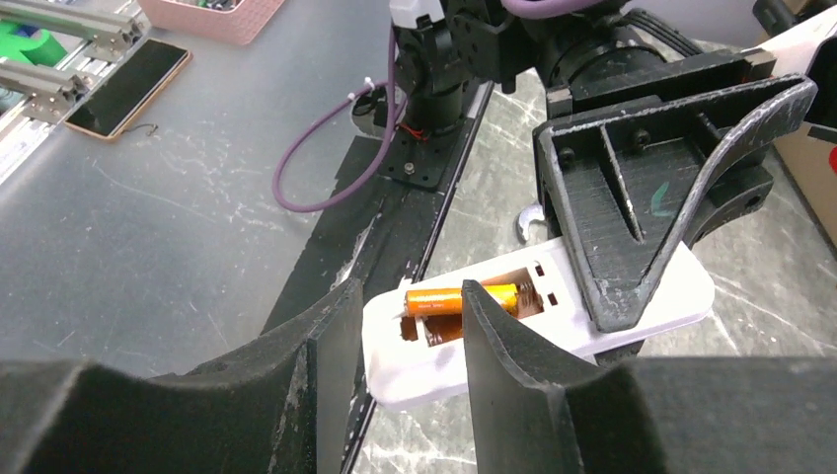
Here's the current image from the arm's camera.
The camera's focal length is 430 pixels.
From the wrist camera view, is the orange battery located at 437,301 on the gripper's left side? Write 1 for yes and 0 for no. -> 0
